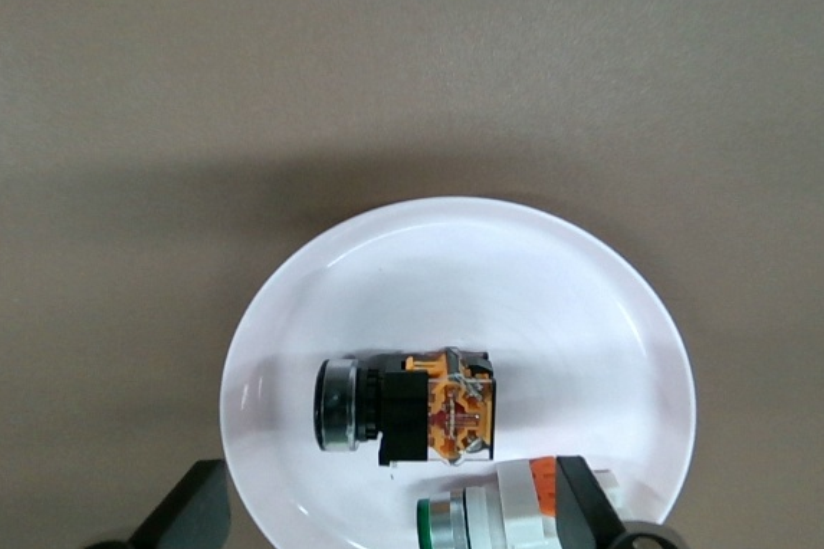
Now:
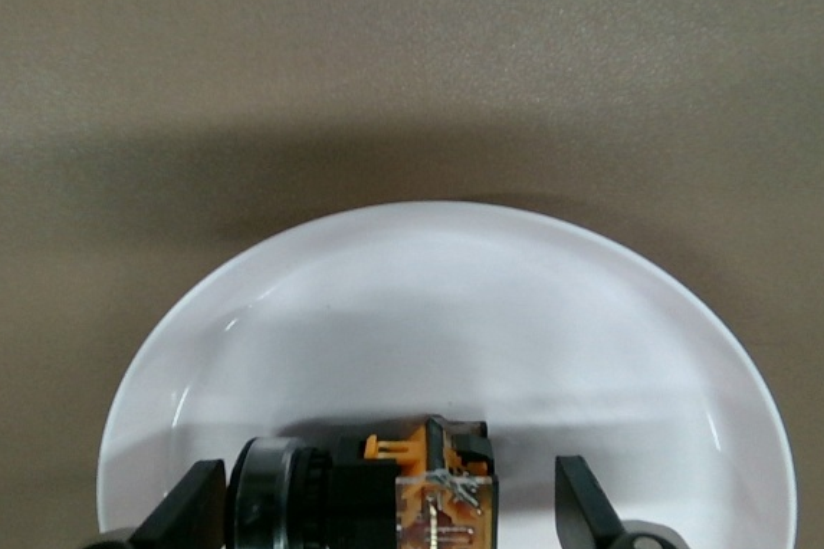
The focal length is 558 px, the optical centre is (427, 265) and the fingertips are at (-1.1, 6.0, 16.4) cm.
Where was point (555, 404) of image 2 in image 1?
[537, 340]
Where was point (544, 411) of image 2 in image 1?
[528, 345]
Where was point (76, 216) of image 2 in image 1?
[186, 215]
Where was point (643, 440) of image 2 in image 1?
[597, 368]
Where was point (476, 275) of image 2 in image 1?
[483, 248]
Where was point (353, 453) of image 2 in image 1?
[397, 367]
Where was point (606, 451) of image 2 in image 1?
[570, 374]
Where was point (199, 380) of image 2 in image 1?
[287, 322]
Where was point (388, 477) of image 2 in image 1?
[422, 380]
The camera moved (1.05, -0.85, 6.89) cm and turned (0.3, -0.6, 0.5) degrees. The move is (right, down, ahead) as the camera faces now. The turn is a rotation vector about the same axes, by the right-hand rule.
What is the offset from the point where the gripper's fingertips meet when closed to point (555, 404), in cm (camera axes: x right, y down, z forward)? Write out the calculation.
In image 1: (537, 340)
Lens distortion: small
Corrected for the turn = (537, 340) rotated by (-0.3, 0.6, -0.5) degrees = (544, 342)
Parallax in y = 342 - 404 = -62 px
Pixels from centre = 342 - 265 = 77 px
Depth = (focal length * move down - pixels from centre * move ahead) / parallax = (558 * (-0.85) - 77 * 6.89) / (-62) = (-474.3 - 530.53) / (-62) = -1004.83 / (-62) = 16.2 cm
Right of the camera = (x - centre x) * depth / focal length = (555 - 427) * 16.2 / 558 = 3.7 cm
Down from the camera = (y - centre y) * depth / focal length = (404 - 265) * 16.2 / 558 = 4.0 cm
Offset = (right, down, depth) - fingertips = (3.7, 4.0, 16.2) - (-1.1, 6.0, 16.4) = (4.8, -2.0, -0.2) cm
Would the fingertips close on that exact spot? no
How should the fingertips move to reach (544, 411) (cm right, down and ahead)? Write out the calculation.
In image 1: (528, 345)
Lens distortion: small
Corrected for the turn = (528, 345) rotated by (-0.3, 0.6, -0.5) degrees = (535, 347)
Parallax in y = 347 - 411 = -64 px
Pixels from centre = 347 - 265 = 82 px
Depth = (focal length * move down - pixels from centre * move ahead) / parallax = (558 * (-0.85) - 82 * 6.89) / (-64) = (-474.3 - 564.98) / (-64) = -1039.28 / (-64) = 16.2 cm
Right of the camera = (x - centre x) * depth / focal length = (544 - 427) * 16.2 / 558 = 3.4 cm
Down from the camera = (y - centre y) * depth / focal length = (411 - 265) * 16.2 / 558 = 4.2 cm
Offset = (right, down, depth) - fingertips = (3.4, 4.2, 16.2) - (-1.1, 6.0, 16.4) = (4.5, -1.8, -0.2) cm
Would the fingertips close on that exact spot? maybe
